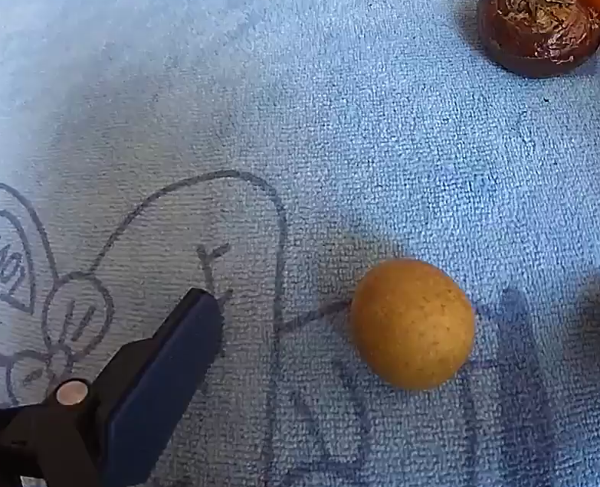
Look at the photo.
the surface at (292, 89) vs the surface at (489, 217), which is further away
Tell me briefly.
Answer: The surface at (292, 89) is deeper.
Distance of the surface at (592, 187) from the lens? Round it. Tell me briefly.
Answer: 11 cm from the camera.
Depth to the surface at (350, 465), please. Round it. Tell me briefly.
Answer: It's about 10 cm away.
